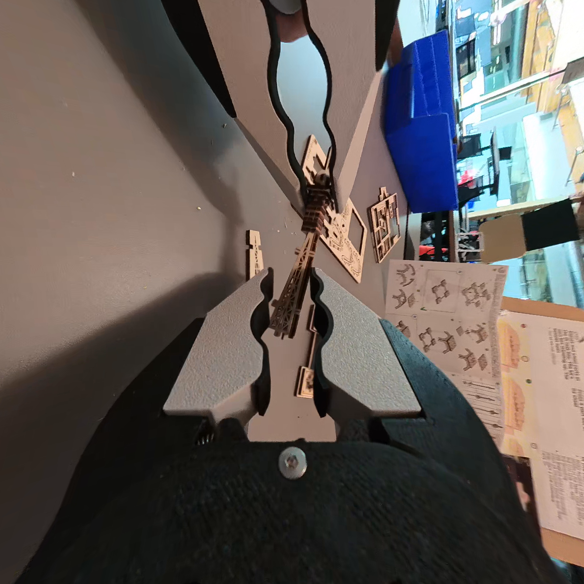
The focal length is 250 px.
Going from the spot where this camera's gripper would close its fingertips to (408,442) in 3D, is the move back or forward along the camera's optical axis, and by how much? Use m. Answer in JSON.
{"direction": "back", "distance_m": 0.096}

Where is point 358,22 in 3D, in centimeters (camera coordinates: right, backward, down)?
(2.5, -9.3, -10.2)

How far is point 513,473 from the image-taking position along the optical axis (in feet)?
1.019

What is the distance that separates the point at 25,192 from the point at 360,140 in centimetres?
13.8

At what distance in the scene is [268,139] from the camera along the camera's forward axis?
121 mm

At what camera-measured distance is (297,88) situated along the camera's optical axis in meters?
0.231

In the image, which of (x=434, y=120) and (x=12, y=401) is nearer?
(x=12, y=401)

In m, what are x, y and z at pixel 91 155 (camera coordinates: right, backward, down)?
(-0.084, -0.103, -0.057)

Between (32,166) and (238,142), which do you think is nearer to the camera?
(32,166)

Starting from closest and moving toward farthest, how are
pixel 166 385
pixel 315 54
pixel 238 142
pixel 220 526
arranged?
1. pixel 220 526
2. pixel 166 385
3. pixel 238 142
4. pixel 315 54

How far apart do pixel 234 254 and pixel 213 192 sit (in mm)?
39

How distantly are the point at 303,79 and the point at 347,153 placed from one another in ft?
0.603

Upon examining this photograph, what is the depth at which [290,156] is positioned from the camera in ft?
0.414

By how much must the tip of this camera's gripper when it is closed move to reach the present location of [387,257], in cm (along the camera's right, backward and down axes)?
(17.8, -30.5, -5.1)

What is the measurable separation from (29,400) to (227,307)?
7.4 centimetres

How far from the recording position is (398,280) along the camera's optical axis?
1.373 ft

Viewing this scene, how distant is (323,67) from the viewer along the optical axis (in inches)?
10.83

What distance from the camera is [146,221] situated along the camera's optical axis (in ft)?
0.392

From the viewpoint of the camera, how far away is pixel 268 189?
0.634 ft

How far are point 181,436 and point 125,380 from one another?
0.237 feet

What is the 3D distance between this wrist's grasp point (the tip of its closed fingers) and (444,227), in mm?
2324

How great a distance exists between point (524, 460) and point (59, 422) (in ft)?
1.563

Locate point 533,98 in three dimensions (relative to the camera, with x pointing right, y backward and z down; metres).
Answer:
(4.700, -4.771, -3.776)

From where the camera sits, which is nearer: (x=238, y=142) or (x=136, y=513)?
(x=136, y=513)

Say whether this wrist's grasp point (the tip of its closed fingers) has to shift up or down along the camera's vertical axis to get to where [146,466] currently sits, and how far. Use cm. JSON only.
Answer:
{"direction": "down", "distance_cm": 5.2}

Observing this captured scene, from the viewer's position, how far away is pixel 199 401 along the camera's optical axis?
65mm

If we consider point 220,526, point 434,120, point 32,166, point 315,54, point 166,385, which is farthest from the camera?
point 434,120
